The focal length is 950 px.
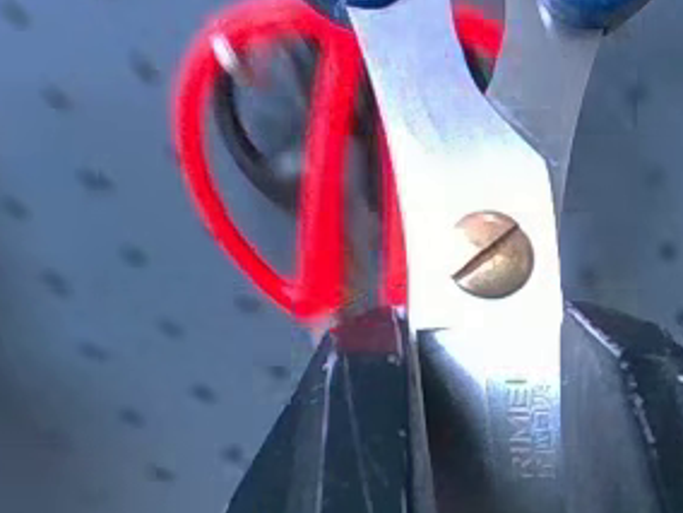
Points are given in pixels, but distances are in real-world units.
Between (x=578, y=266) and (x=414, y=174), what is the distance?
0.180 m

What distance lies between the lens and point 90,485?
303 mm

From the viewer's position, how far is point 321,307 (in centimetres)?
23.9

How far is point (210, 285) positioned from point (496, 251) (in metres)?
0.176

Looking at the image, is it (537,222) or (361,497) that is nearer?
(361,497)

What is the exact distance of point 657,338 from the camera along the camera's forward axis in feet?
0.289

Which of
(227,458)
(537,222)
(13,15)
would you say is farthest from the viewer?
(227,458)

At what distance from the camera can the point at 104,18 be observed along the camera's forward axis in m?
0.230

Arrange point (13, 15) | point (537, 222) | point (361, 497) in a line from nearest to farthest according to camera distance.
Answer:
1. point (361, 497)
2. point (537, 222)
3. point (13, 15)

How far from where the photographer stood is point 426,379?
0.327 feet

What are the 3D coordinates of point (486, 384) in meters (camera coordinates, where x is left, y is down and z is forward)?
(-0.015, 0.013, 0.099)

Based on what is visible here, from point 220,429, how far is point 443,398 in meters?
0.206

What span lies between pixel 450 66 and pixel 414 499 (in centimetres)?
5.0

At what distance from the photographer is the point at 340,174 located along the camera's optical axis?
8.52 inches

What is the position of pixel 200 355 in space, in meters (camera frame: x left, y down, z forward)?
(0.041, 0.029, 0.280)

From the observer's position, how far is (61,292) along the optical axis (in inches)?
10.47

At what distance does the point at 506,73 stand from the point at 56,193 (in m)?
0.173

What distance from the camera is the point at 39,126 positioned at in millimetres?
242

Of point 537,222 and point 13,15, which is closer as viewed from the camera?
point 537,222

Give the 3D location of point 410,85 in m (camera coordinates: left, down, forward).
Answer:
(-0.007, -0.018, 0.101)

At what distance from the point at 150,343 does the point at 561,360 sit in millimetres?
194

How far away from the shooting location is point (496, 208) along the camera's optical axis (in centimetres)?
10.0
